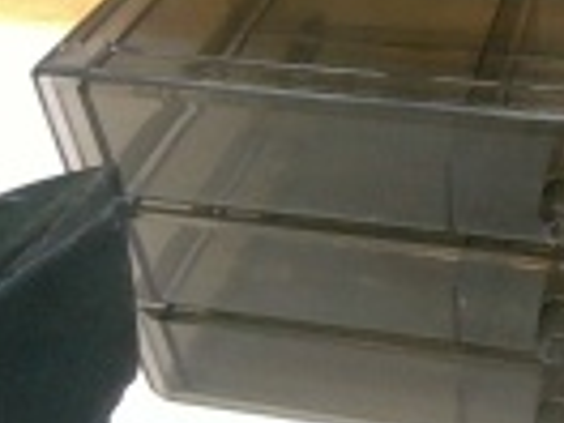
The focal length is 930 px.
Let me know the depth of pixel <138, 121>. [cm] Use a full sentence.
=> From the viewpoint of this photo, pixel <138, 121> is 19.4 centimetres away.
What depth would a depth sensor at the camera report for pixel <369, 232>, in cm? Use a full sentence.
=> In camera coordinates, pixel <369, 232> has a depth of 19.2 centimetres.
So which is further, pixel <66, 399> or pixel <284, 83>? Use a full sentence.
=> Comparing pixel <66, 399> with pixel <284, 83>, the object at greater depth is pixel <284, 83>.
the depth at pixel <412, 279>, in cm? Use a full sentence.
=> Relative to the camera, pixel <412, 279> sits at a depth of 19.9 centimetres.
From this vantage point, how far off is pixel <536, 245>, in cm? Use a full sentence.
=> The distance from the camera to pixel <536, 245> is 17.9 centimetres.
